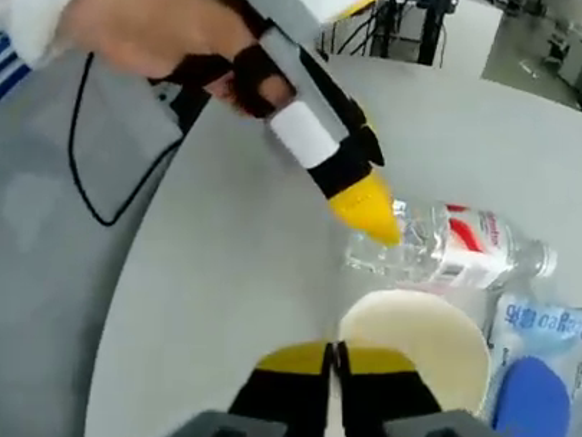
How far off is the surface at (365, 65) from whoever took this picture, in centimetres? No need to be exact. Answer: around 44 centimetres
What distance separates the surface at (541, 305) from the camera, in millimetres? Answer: around 167 millimetres
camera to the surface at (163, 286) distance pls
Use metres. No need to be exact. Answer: around 0.22 metres
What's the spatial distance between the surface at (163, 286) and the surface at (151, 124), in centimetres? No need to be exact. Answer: around 18 centimetres
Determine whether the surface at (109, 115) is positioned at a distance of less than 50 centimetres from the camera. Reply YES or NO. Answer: YES
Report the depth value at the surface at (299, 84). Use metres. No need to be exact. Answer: around 0.13 metres
